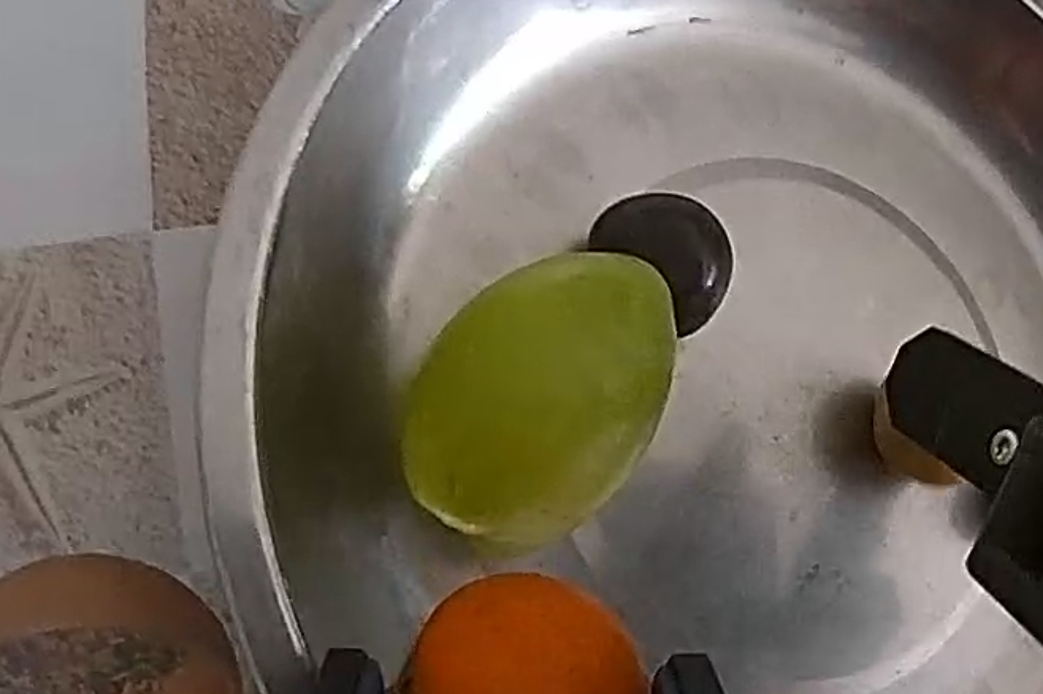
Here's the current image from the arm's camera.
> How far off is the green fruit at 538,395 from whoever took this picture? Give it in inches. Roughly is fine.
6 in
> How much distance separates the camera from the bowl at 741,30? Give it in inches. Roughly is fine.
8 in
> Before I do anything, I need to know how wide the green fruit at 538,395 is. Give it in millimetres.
36 mm
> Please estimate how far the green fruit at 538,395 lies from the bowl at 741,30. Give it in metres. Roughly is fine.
0.11 m
